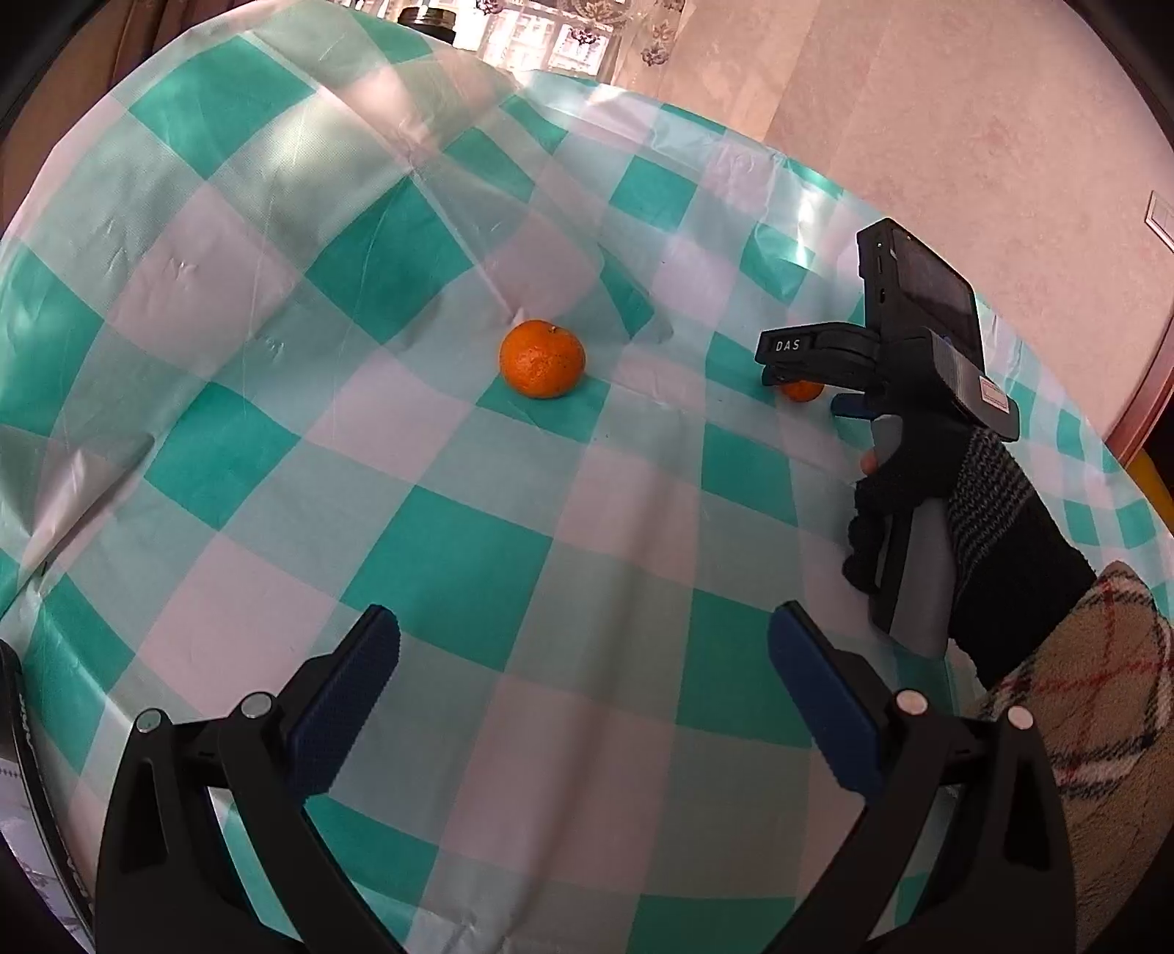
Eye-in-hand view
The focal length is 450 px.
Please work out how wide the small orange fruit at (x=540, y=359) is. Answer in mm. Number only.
41
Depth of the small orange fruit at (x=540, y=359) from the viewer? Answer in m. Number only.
0.202
